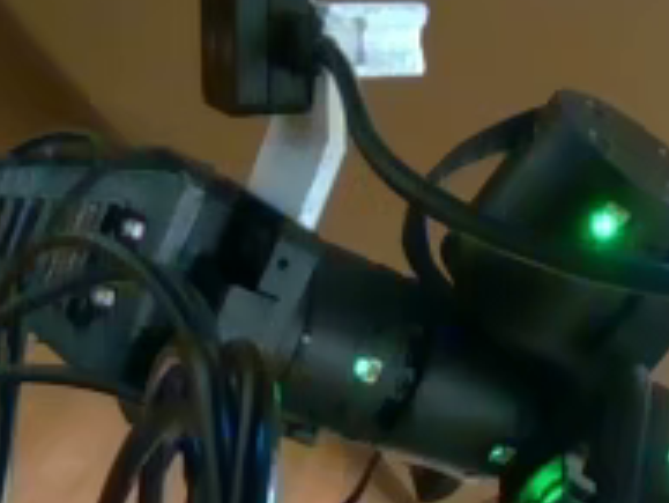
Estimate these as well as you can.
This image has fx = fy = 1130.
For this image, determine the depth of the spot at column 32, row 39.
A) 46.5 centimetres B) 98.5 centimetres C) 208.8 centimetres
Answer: B) 98.5 centimetres
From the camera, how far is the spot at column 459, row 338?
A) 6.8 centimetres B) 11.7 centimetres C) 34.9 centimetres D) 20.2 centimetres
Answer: C) 34.9 centimetres
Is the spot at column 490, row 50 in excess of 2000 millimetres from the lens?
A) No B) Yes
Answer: A) No
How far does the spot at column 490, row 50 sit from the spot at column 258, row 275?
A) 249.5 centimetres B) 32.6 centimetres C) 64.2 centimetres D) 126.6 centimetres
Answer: C) 64.2 centimetres
